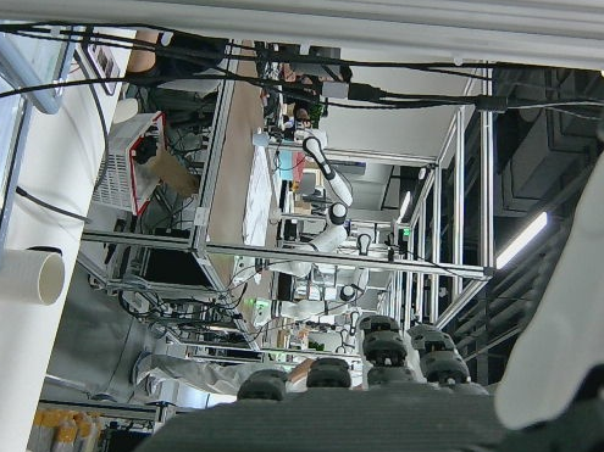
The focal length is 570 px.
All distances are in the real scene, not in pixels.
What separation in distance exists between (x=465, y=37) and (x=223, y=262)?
2.131m

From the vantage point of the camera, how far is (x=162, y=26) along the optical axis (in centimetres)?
53.0

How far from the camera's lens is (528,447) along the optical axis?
0.094 metres

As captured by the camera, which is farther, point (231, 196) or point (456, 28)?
point (231, 196)

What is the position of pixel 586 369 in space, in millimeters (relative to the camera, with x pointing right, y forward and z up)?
(48, 93, -24)

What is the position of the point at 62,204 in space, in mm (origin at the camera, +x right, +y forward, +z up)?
(-457, 1111, 42)

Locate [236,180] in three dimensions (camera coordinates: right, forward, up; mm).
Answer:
(-312, 2722, 215)

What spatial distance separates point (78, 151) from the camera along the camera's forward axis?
1.161 metres

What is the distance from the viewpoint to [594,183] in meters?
0.119

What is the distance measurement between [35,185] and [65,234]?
14.5 centimetres

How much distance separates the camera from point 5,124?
87.1 cm

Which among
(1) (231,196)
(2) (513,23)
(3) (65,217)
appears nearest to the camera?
(2) (513,23)

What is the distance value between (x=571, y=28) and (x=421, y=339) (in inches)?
15.54

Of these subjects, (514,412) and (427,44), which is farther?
(427,44)

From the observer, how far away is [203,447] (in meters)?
0.104

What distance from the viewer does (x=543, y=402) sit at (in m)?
0.099

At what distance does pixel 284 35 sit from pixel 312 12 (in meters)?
0.033

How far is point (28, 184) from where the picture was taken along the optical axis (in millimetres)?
984

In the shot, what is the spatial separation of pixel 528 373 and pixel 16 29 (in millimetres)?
603

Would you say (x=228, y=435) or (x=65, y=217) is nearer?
(x=228, y=435)

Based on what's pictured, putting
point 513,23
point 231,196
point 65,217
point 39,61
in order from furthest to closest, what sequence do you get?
point 231,196, point 65,217, point 39,61, point 513,23

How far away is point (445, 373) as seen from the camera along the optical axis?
9.17 inches

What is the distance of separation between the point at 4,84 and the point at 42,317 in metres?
0.455
